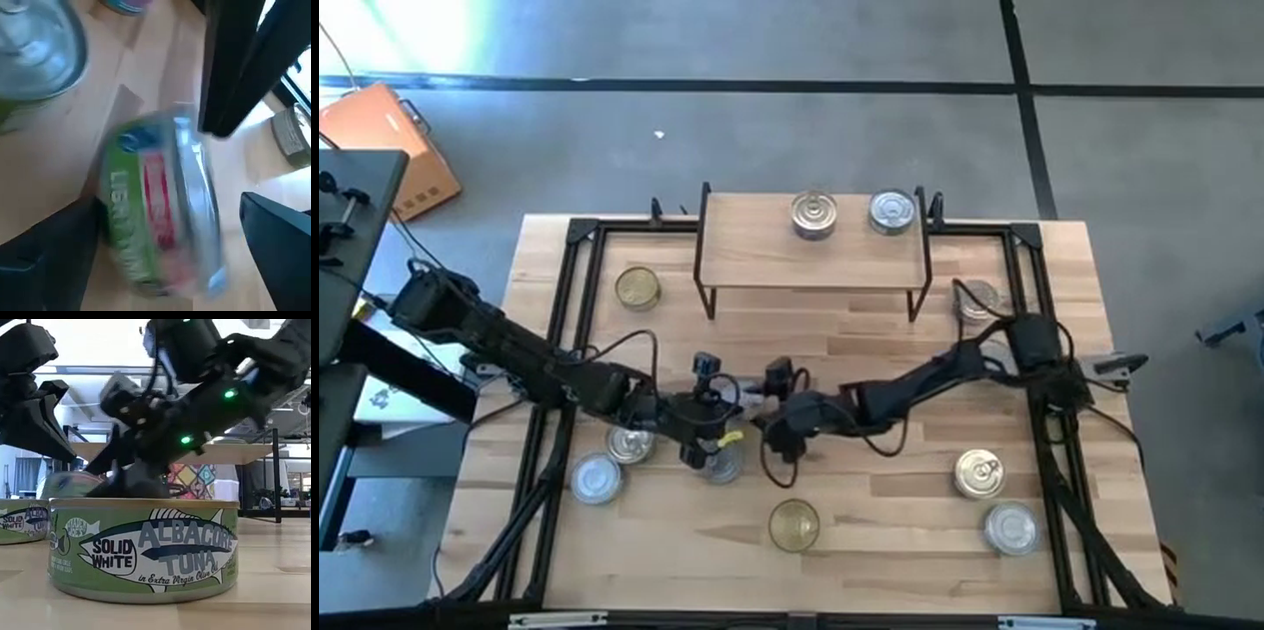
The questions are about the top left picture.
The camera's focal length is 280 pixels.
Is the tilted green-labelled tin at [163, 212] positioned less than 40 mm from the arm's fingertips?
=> yes
